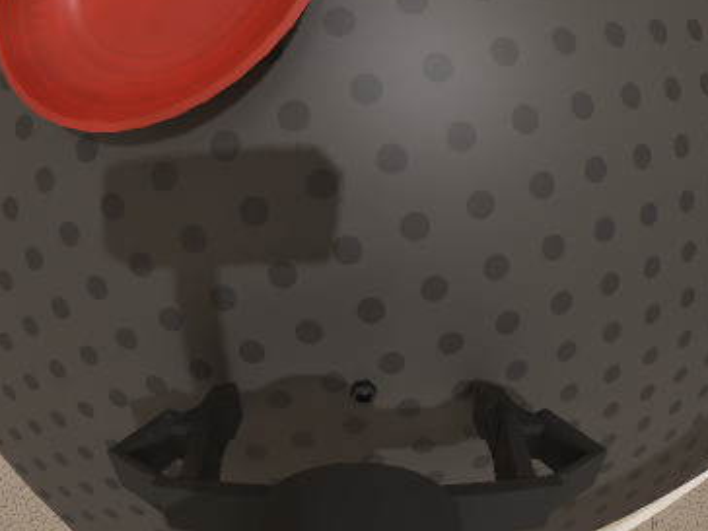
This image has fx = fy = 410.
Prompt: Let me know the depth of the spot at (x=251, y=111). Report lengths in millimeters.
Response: 129 millimeters.

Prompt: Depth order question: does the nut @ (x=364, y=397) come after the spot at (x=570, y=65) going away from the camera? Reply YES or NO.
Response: YES.

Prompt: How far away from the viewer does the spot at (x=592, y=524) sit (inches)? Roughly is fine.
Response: 8 inches.

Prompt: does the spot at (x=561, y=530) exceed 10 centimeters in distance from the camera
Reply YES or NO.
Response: YES.

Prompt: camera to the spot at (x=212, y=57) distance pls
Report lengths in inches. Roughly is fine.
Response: 4 inches.

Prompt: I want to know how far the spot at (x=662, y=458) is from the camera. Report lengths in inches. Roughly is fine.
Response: 8 inches.

